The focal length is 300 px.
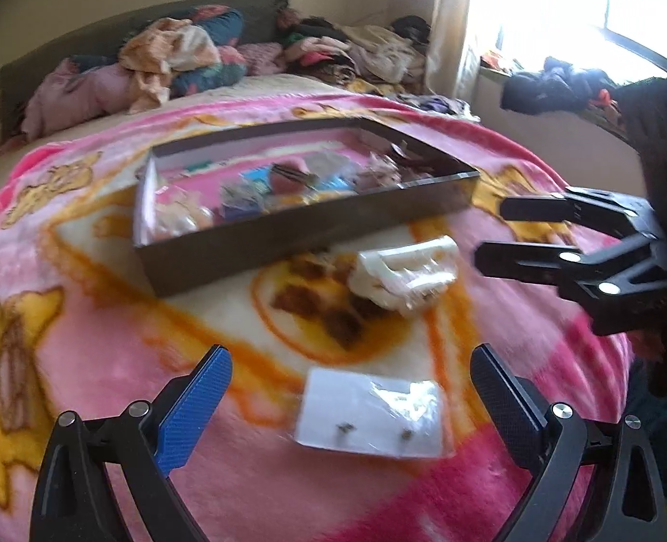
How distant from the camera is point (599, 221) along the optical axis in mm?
133

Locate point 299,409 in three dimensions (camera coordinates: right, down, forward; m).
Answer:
(-0.016, 0.064, 0.125)

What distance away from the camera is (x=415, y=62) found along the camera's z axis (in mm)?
1453

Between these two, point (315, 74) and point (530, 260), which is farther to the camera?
point (315, 74)

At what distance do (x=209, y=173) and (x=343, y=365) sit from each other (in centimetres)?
26.1

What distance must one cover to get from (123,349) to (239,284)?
83 millimetres

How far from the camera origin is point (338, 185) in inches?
10.28

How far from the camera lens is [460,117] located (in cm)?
121.8

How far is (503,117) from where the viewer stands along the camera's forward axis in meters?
1.382

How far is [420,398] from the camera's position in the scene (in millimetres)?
129

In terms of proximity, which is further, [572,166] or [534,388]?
[572,166]

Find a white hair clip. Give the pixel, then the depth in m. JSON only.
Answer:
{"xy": [405, 269], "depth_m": 0.172}

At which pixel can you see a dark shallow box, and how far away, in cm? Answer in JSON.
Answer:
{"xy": [278, 245], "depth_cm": 18.9}

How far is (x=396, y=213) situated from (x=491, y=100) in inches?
71.87

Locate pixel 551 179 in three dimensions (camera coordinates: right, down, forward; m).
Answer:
(0.375, -0.159, 0.390)

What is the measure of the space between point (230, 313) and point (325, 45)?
172.8cm

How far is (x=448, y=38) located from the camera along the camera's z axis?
4.310 feet

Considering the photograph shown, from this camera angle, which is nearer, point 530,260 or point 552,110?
point 530,260

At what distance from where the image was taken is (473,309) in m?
0.185
